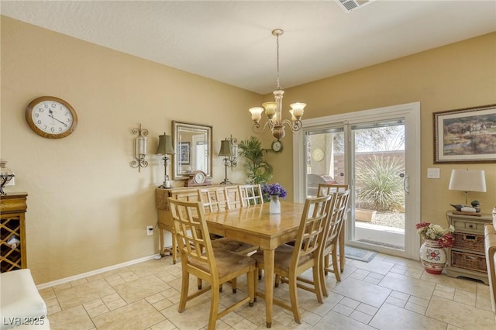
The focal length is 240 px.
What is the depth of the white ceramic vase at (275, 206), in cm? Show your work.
Edges: (275, 195), (274, 214)
Real size ≈ 20.6 cm
Size in pixels = √((275 − 274)² + (214 − 195)²) = 19 px
Depth = focal length × real size / size in pixels = 240 × 20.6 / 19 = 260.2 cm
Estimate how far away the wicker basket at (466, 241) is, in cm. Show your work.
Edges: (453, 240), (484, 245)
Real size ≈ 33.8 cm
Size in pixels = √((484 − 453)² + (245 − 240)²) = 31 px
Depth = focal length × real size / size in pixels = 240 × 33.8 / 31 = 261.7 cm
